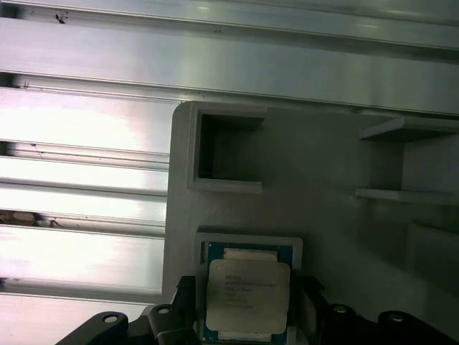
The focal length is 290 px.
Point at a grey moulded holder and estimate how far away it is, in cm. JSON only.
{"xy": [222, 127], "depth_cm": 15.5}
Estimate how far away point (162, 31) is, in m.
0.166
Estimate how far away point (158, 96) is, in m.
0.166
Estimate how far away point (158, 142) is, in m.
0.166
